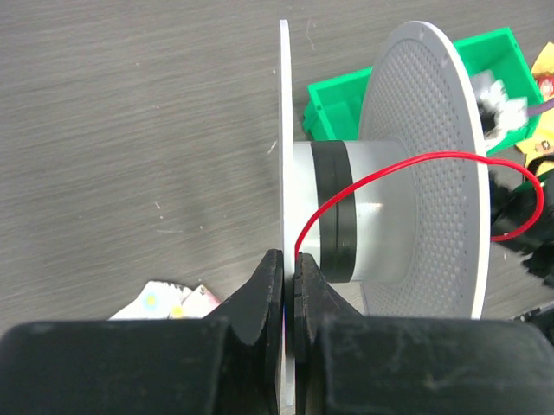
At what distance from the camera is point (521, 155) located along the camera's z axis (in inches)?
24.96

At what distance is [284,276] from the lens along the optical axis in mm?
111

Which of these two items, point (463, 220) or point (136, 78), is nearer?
point (463, 220)

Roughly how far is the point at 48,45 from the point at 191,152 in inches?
9.92

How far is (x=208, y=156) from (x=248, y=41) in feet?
0.655

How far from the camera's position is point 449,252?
0.133 m

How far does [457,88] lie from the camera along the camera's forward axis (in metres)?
0.128

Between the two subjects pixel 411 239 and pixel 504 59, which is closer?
pixel 411 239

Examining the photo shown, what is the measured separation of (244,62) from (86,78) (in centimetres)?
22.8

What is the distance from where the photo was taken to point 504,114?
0.286m

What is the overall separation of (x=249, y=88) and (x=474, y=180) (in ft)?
1.648

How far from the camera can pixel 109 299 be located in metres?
0.499

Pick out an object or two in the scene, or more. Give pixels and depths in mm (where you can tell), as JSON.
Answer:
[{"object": "hub", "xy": [368, 212], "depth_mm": 169}, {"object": "red strand", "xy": [446, 156]}]

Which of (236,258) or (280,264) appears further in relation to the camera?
(236,258)

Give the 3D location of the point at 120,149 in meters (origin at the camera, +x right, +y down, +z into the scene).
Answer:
(-0.219, -0.082, 0.534)

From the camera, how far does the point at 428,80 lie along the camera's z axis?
148 mm

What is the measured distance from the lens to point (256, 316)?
79mm

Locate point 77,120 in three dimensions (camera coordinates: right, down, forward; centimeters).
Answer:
(-27.8, -12.1, 53.2)
